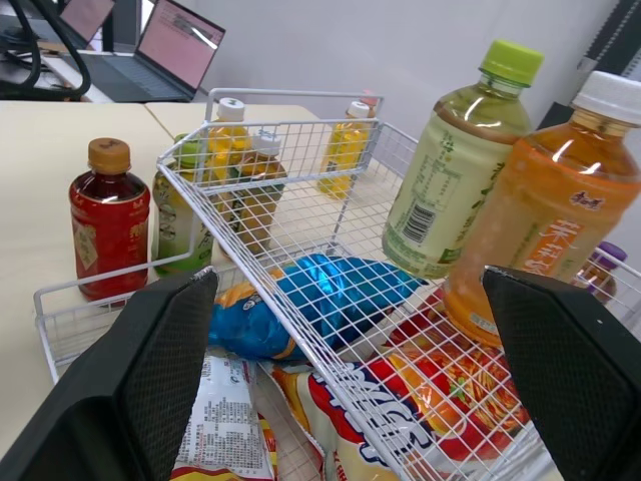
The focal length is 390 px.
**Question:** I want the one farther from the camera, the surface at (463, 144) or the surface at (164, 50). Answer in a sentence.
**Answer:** The surface at (164, 50) is more distant.

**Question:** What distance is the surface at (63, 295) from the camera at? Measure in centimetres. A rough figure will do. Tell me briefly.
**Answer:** Estimated at 38cm.

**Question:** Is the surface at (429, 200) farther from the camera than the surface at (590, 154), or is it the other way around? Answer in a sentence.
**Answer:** The surface at (429, 200) is more distant.

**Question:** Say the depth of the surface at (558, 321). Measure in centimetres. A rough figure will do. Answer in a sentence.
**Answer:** It's 7cm away.

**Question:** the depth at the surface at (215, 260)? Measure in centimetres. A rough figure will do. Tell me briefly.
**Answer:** Roughly 46cm.

